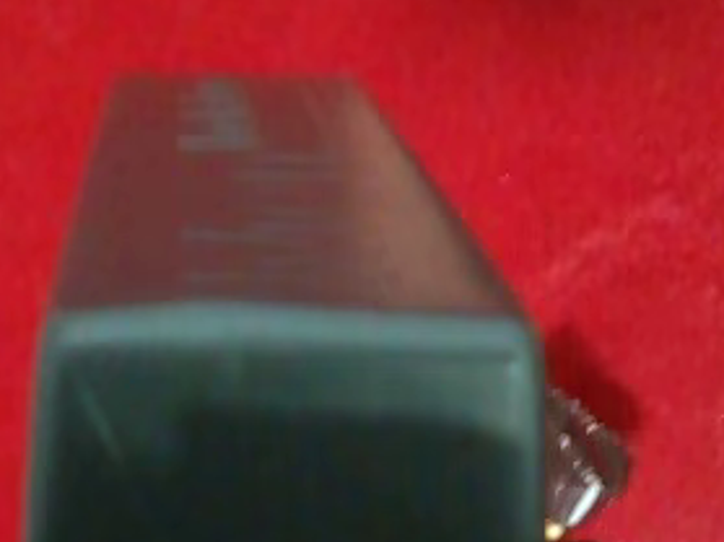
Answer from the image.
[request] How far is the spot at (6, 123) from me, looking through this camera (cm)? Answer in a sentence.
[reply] The spot at (6, 123) sits 36.6 centimeters from the camera.
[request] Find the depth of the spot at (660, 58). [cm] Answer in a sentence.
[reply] The distance between the lens and the spot at (660, 58) is 34.6 centimeters.
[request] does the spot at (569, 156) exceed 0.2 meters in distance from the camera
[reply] yep
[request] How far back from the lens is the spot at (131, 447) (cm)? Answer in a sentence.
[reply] The spot at (131, 447) sits 10.7 centimeters from the camera.
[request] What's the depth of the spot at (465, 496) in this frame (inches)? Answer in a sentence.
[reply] The estimated depth of the spot at (465, 496) from the camera is 4.3 inches.
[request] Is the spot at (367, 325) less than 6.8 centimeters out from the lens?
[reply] nope
